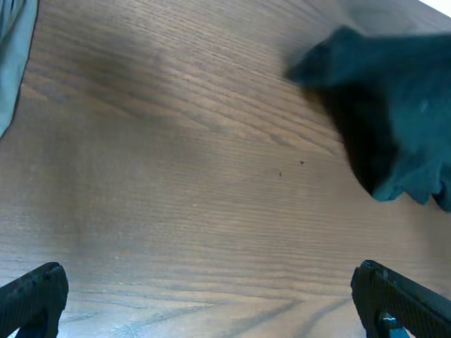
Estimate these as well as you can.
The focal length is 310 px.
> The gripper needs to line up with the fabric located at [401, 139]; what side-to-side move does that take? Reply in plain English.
9 inches to the right to line up with the fabric located at [401, 139].
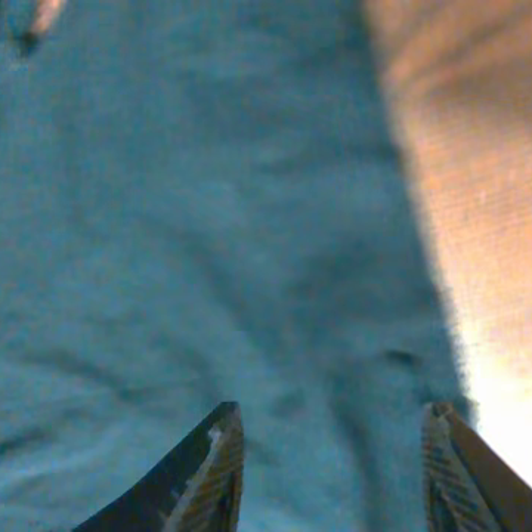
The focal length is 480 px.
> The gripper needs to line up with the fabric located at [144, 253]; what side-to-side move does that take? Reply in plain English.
4 inches to the left to line up with the fabric located at [144, 253].
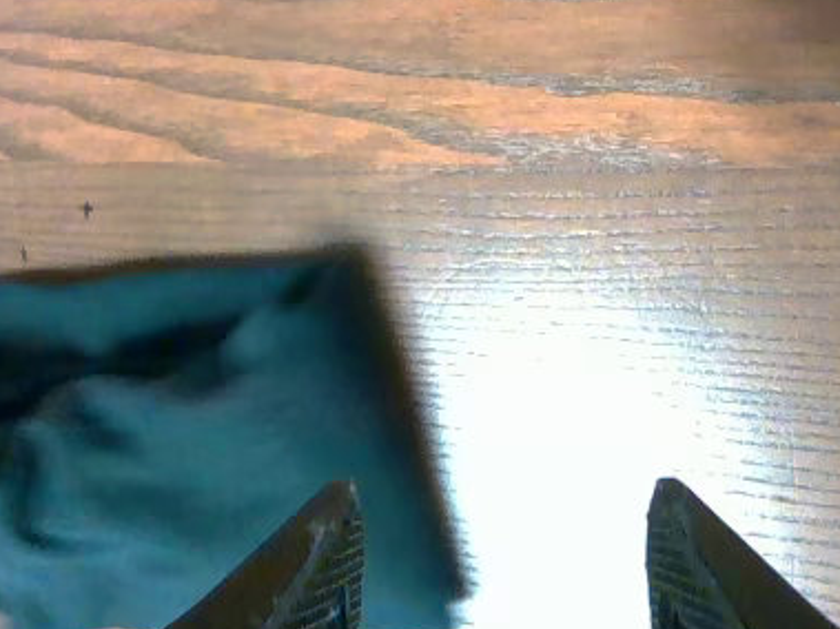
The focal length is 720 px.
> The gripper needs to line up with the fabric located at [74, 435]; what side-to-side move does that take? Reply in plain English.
6 inches to the left to line up with the fabric located at [74, 435].
